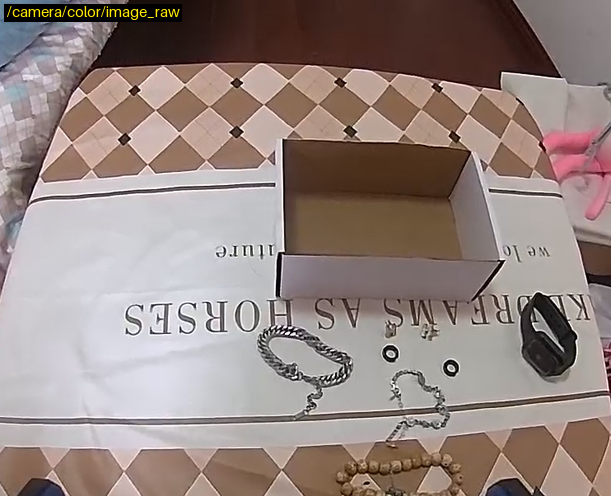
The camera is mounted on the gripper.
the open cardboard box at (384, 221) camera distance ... 47.8 cm
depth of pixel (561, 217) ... 51.0 cm
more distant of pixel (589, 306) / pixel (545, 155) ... pixel (545, 155)
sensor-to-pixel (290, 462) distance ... 35.4 cm
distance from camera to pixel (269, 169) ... 50.5 cm
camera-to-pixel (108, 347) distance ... 39.1 cm
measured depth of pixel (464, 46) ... 145.7 cm
